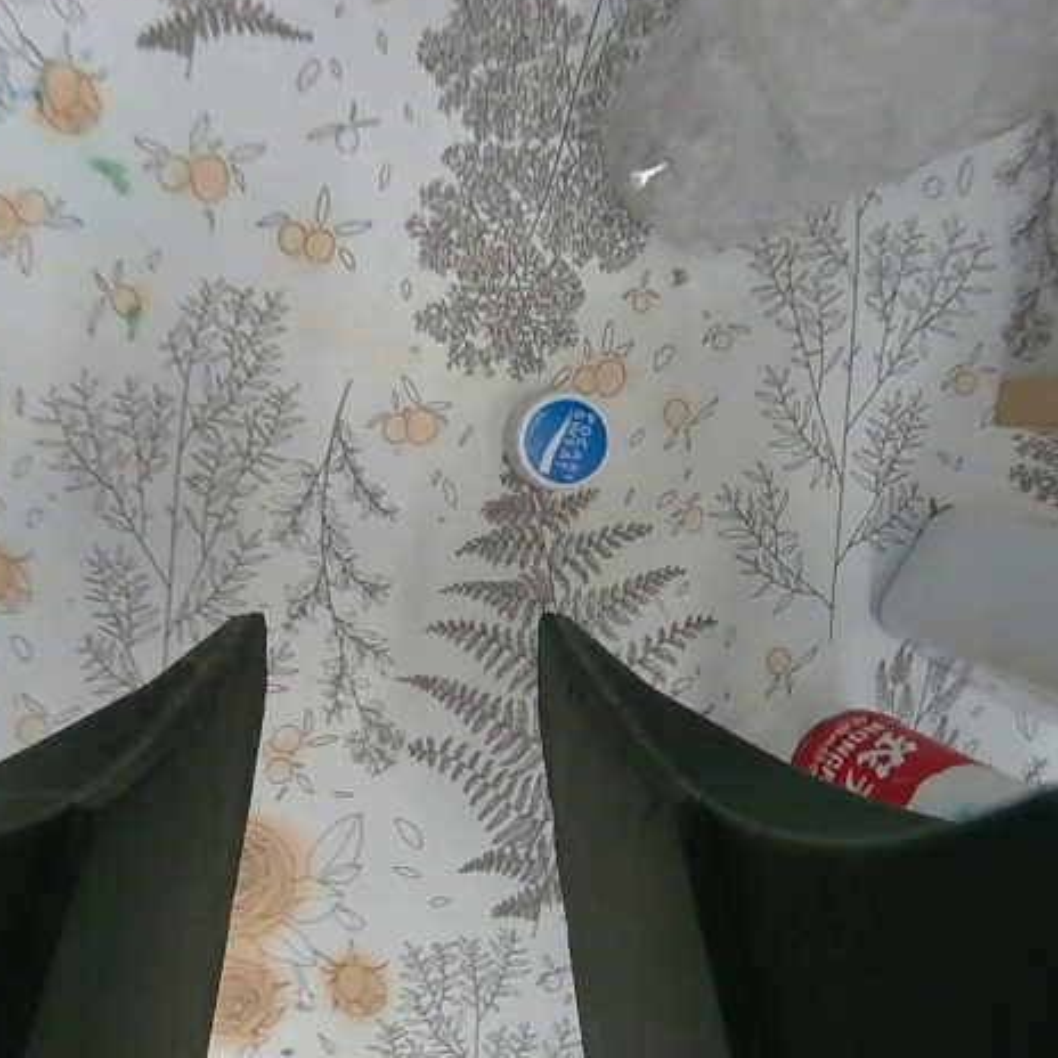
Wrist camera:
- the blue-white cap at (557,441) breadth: 3.0 centimeters
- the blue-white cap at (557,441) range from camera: 26.0 centimeters
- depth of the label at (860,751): 24.0 centimeters
